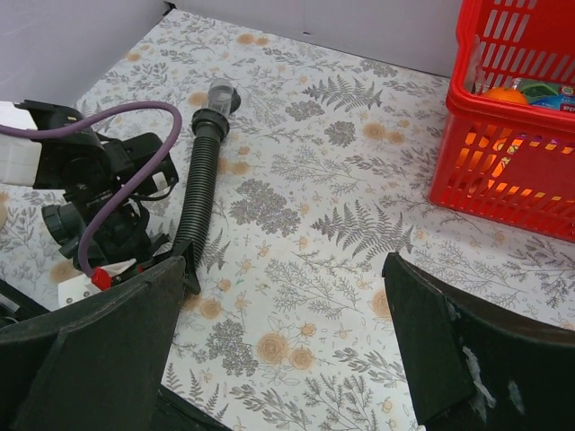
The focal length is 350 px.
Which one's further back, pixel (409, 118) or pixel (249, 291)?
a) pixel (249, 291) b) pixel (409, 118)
b
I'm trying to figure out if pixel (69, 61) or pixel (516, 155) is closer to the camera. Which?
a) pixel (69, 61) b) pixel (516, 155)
b
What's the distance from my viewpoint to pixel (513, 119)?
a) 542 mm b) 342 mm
b
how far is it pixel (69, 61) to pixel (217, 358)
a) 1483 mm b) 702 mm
b
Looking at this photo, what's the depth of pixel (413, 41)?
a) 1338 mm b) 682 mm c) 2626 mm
b
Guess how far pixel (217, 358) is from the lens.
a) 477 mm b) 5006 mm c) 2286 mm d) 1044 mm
a
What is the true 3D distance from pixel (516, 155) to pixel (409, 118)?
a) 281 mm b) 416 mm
a
